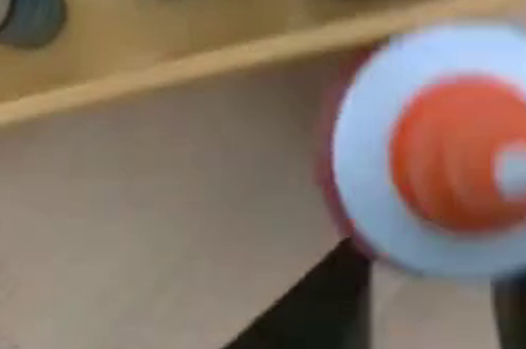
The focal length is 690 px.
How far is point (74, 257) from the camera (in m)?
0.16
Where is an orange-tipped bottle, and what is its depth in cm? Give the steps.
Location: (455, 167)
Edges: (457, 24), (457, 276)
Size in pixels = 276 - 24 = 252 px
Actual size ≈ 2.3 cm
Depth = focal length × actual size / size in pixels = 690 × 2.3 / 252 = 6.3 cm
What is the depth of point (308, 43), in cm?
8.0
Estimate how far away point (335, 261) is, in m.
0.09
